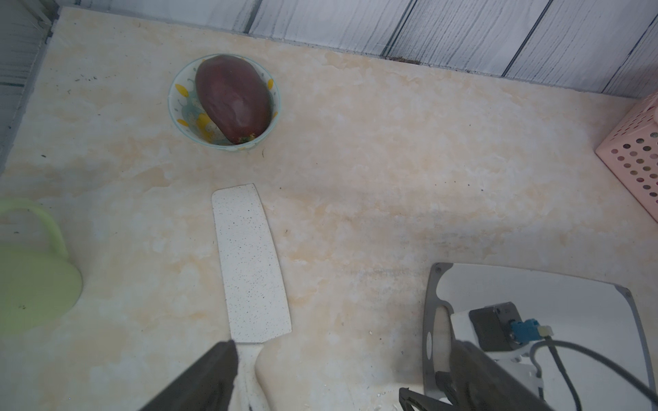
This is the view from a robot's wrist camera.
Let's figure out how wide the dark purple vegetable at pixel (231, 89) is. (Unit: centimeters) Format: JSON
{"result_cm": 6.8}
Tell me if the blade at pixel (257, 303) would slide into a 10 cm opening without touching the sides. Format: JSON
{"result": true}
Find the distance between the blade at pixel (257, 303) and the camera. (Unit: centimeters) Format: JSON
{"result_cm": 26.1}
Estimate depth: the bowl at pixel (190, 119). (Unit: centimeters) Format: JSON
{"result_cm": 26.6}
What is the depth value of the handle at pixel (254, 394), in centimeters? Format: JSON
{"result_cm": 24.2}
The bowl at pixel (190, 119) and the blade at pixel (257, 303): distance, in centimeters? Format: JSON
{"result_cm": 21.3}
